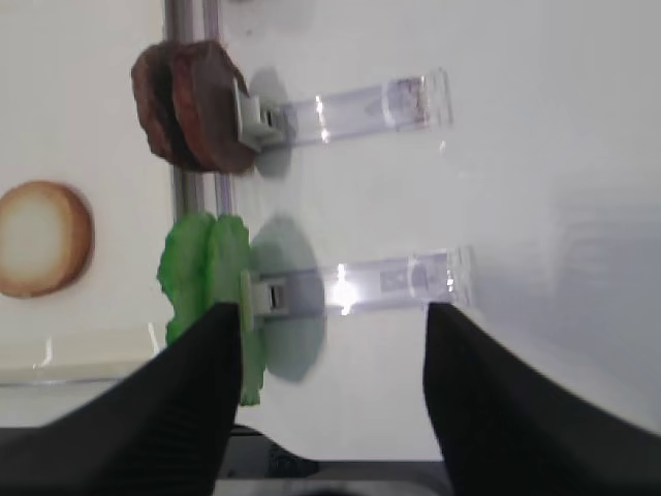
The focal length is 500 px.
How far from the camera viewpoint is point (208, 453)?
96 millimetres

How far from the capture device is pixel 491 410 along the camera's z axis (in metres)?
0.078

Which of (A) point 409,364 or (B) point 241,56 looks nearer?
(A) point 409,364

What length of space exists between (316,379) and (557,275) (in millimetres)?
172

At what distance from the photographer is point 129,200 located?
40.4cm

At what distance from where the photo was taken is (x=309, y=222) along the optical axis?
1.193 ft

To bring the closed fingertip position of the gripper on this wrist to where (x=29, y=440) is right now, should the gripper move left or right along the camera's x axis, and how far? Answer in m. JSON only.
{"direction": "left", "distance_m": 0.038}

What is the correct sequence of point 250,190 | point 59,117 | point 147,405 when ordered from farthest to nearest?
point 59,117
point 250,190
point 147,405

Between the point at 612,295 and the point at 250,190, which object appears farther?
the point at 250,190

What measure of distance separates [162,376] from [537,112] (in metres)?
0.310

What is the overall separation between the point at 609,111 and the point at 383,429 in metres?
0.249

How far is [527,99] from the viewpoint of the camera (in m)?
0.331

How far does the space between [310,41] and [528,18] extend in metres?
0.152

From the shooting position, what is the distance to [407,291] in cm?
33.9

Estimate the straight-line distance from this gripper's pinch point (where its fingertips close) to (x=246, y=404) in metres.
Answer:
0.196

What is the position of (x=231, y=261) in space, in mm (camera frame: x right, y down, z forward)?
(-61, 18, 304)

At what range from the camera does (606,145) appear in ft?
1.037

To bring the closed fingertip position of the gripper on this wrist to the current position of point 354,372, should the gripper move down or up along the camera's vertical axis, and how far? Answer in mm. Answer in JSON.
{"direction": "down", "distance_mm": 70}

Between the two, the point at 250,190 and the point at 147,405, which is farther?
the point at 250,190

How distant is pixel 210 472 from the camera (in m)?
0.098

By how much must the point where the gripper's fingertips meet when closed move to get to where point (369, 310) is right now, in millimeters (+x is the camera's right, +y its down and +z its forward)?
(25, 28, 222)

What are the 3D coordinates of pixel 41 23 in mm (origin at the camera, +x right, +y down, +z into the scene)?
(-256, -184, 446)

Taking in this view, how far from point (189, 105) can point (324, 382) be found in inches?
7.90

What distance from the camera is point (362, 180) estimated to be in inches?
14.01

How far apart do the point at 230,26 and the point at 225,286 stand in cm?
22.2

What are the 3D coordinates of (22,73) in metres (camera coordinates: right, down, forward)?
(-0.274, -0.139, 0.447)

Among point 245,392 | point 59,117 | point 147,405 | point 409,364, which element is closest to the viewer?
point 147,405
